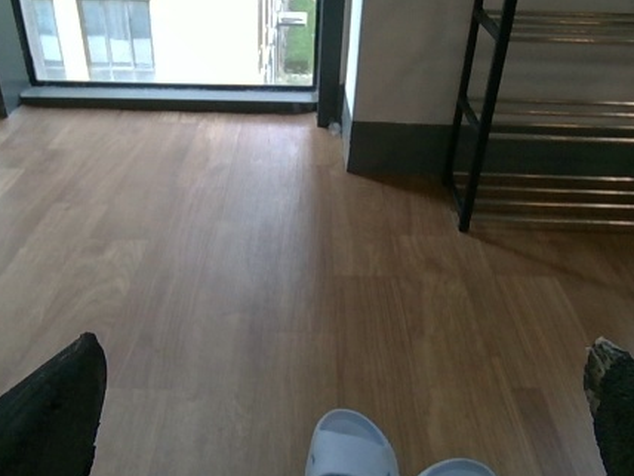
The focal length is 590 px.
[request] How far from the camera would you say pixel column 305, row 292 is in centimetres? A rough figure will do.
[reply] 89 centimeters
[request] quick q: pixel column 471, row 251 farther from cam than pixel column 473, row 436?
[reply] yes
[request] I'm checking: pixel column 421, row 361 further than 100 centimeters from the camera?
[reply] no
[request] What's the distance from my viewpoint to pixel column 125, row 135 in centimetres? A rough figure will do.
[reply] 133 centimeters
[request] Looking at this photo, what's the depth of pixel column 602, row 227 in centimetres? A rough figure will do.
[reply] 107 centimeters
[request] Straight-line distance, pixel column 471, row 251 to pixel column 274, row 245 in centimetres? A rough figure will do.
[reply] 33 centimeters
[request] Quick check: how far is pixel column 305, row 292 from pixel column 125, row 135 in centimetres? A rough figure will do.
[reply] 69 centimeters
